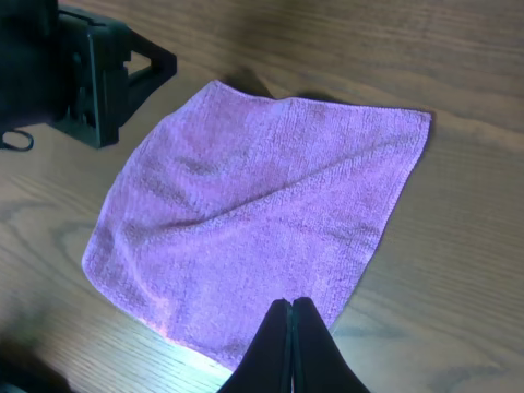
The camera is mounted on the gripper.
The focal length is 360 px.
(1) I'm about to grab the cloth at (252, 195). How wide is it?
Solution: approx. 27.4 cm
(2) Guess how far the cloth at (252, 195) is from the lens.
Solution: approx. 35.5 cm
